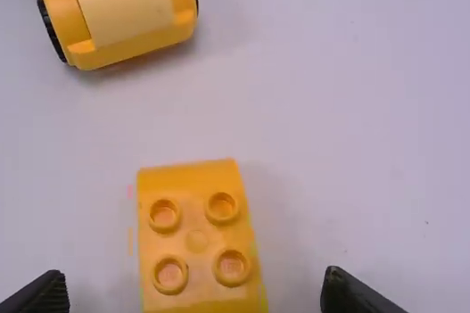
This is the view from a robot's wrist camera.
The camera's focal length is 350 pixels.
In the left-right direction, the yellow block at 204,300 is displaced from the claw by 0.1 in to the right.
